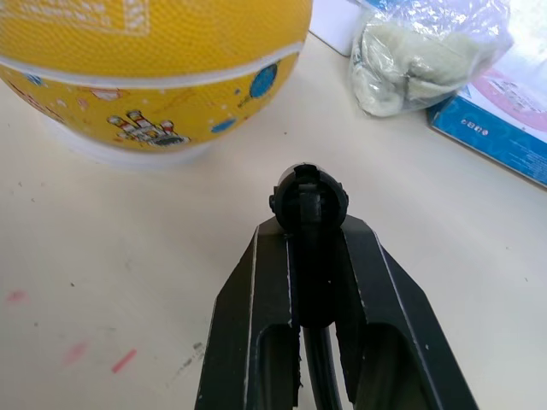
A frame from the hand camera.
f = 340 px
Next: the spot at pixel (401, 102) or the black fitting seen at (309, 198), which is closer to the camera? black fitting seen at (309, 198)
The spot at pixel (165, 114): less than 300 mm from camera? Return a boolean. true
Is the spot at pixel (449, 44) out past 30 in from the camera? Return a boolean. false
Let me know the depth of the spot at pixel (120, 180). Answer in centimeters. 18.9
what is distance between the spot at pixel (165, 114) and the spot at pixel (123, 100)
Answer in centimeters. 1.8
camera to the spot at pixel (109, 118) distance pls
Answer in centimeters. 13.8
